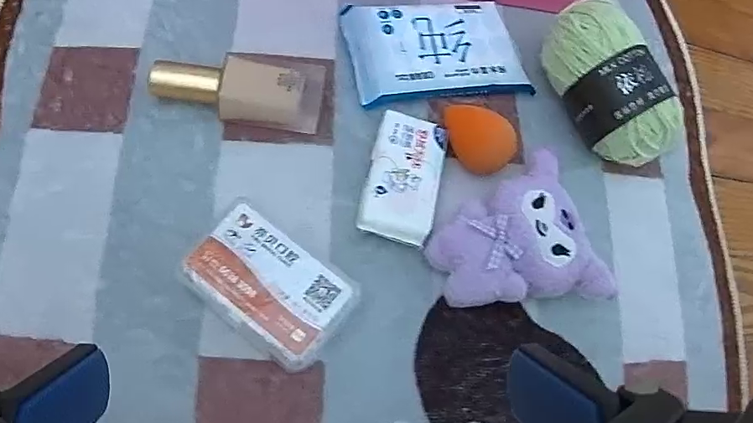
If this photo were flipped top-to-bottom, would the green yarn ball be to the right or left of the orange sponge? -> Right.
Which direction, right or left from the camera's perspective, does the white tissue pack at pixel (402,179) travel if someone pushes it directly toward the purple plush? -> Right.
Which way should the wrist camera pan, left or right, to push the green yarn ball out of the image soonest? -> Left.
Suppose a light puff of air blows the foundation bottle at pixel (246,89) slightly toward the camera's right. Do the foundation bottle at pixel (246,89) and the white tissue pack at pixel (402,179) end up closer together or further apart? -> Closer together.
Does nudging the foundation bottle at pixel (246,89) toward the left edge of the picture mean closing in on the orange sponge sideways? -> No.
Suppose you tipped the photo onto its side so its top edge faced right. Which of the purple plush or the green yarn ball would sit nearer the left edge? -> The purple plush.
